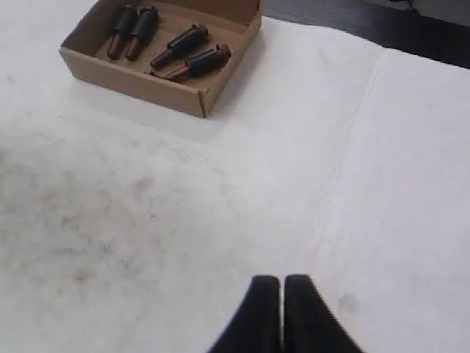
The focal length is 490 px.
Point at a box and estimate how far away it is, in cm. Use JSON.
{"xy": [132, 84], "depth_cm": 48.0}
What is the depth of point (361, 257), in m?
0.406
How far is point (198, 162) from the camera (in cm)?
45.6
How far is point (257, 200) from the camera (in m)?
0.435
